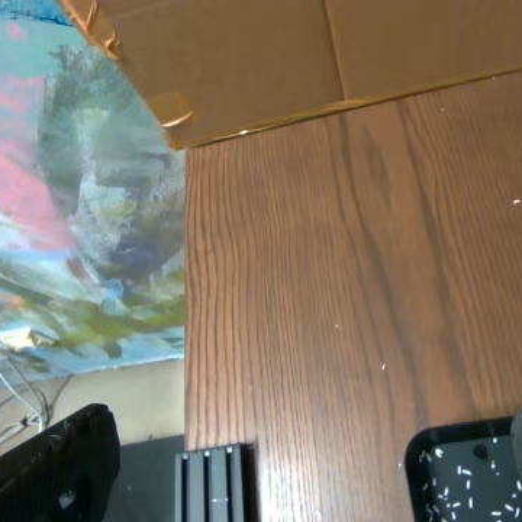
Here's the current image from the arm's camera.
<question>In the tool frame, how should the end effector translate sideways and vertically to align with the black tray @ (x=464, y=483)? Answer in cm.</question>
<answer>right: 12.0 centimeters, down: 24.5 centimeters</answer>
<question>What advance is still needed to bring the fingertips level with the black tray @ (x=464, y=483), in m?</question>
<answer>0.182 meters</answer>
